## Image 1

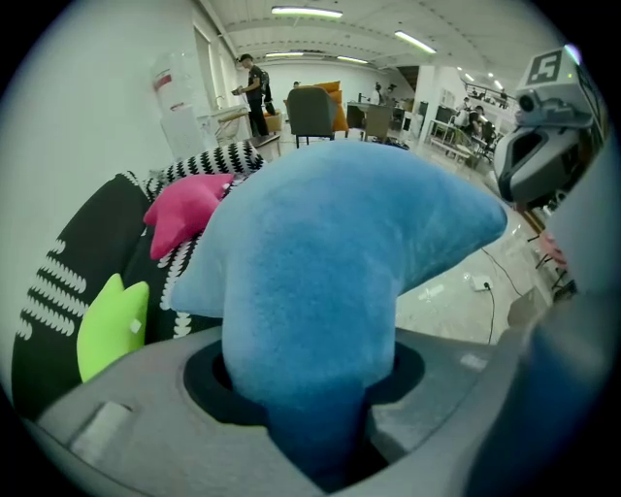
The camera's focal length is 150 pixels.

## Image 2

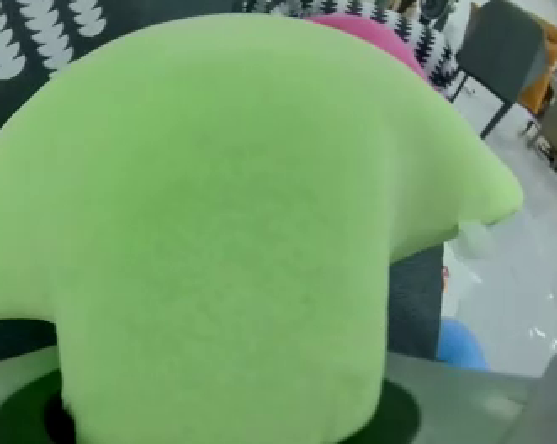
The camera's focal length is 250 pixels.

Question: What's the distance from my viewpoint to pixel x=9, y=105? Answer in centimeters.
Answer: I'd estimate 17 cm.

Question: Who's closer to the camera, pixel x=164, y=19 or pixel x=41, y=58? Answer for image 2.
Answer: pixel x=41, y=58

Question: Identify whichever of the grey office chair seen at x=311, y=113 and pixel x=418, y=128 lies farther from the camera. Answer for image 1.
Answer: The farther one is pixel x=418, y=128.

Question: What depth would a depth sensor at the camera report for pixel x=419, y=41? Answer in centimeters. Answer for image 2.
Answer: Approximately 56 cm.

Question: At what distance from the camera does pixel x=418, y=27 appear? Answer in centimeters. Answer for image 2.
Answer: The camera is 55 cm from pixel x=418, y=27.

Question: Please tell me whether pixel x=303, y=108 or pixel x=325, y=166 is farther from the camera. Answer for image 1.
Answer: The more distant is pixel x=303, y=108.

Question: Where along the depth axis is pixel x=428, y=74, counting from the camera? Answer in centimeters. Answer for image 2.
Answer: Approximately 60 cm.

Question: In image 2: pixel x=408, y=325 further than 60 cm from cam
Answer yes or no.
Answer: no

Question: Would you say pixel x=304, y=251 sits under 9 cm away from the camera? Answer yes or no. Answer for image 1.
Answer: yes

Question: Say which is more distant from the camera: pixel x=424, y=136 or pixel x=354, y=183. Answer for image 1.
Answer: My answer is pixel x=424, y=136.

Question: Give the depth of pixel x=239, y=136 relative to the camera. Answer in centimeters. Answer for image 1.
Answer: 166 cm or so.

